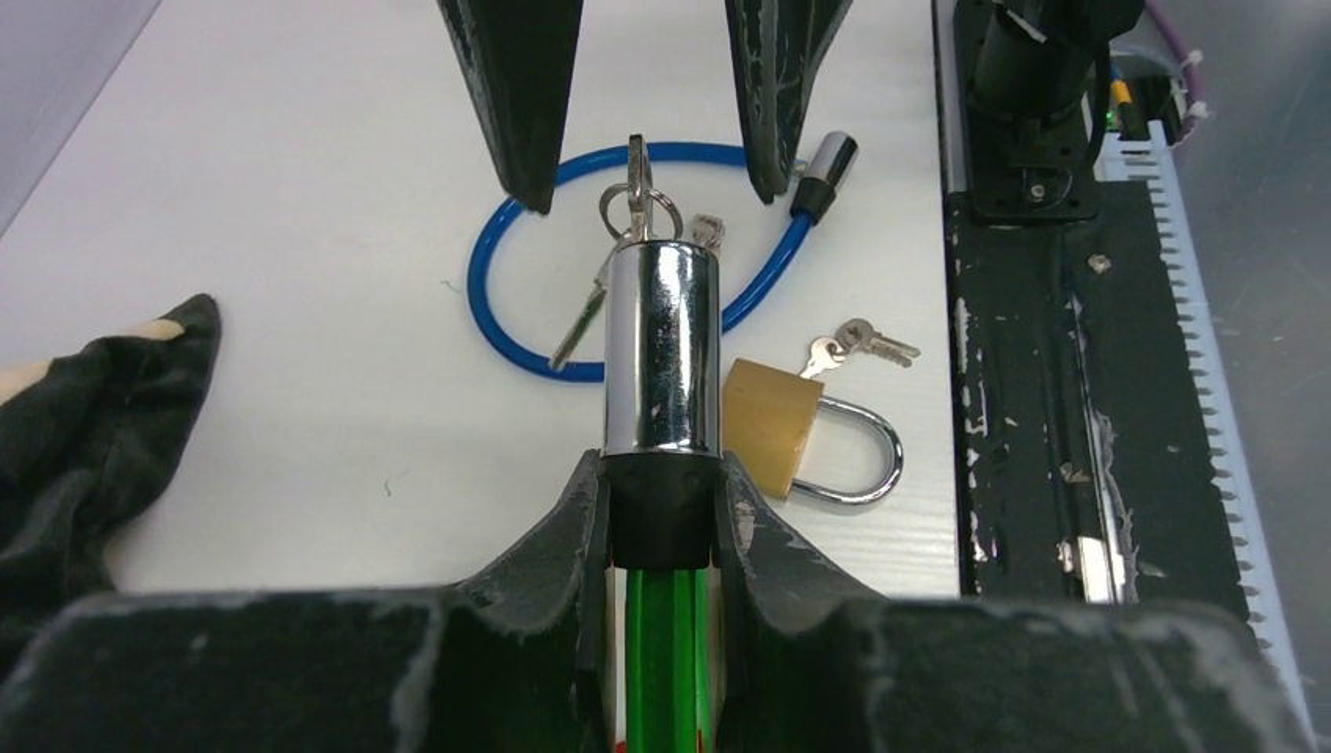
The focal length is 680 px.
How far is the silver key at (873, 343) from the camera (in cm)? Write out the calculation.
Actual size ≈ 4.2 cm
Opposite edges: (842, 328), (911, 362)
Size in pixels = √((911 - 842)² + (362 - 328)²) = 77 px
Depth = focal length × actual size / size in pixels = 680 × 4.2 / 77 = 37.1 cm
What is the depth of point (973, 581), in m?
0.321
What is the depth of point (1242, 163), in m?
0.396
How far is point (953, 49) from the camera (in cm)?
47.1
